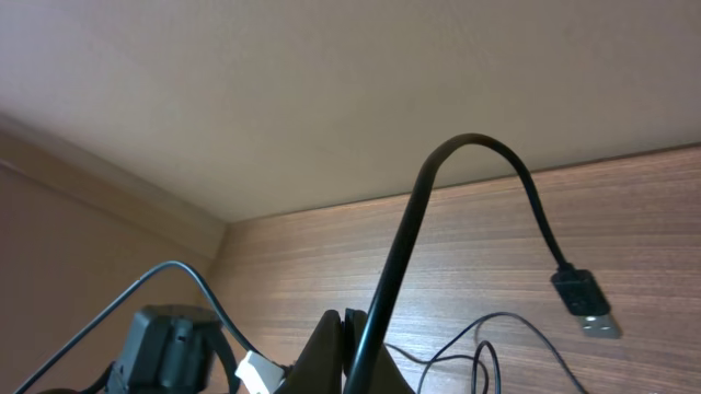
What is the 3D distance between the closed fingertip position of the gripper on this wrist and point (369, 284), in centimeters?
51.3

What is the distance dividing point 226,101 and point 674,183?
0.567 m

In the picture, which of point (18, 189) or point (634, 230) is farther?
point (18, 189)

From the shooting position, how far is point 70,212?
77.6 centimetres

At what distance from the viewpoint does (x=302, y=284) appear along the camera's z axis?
0.701m

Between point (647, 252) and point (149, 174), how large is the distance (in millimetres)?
915

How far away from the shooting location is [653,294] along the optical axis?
0.353 metres

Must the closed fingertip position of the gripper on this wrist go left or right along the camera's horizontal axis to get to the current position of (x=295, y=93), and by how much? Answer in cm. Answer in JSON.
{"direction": "left", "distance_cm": 6.9}

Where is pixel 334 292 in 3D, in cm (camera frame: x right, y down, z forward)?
(-2.2, 17.2, 63.5)

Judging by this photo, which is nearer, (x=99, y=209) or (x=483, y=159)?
(x=483, y=159)

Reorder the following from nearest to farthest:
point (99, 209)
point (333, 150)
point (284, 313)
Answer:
point (333, 150), point (284, 313), point (99, 209)

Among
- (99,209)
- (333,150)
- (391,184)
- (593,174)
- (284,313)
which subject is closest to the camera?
(593,174)

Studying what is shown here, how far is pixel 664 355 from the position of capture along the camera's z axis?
32.9cm

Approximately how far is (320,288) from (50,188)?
2.042 ft

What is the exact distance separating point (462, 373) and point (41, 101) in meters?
0.825

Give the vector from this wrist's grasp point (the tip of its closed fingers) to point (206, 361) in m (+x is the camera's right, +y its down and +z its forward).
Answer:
(-0.114, 0.100, 0.192)

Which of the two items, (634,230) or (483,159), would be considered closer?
(634,230)

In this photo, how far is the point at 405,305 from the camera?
0.529m

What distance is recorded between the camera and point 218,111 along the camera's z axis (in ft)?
1.799

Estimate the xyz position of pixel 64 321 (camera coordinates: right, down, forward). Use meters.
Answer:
(-0.600, 0.265, 0.746)

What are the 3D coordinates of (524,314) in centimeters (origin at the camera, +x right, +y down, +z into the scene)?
(21.1, 14.1, 42.0)

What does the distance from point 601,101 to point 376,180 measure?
0.344 meters

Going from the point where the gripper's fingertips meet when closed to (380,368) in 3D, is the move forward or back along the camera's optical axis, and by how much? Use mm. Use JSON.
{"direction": "back", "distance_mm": 31}

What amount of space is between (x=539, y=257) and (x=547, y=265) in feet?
0.043

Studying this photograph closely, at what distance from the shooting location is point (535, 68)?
1.181ft

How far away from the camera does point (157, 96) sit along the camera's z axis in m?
0.551

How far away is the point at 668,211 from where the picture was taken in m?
0.376
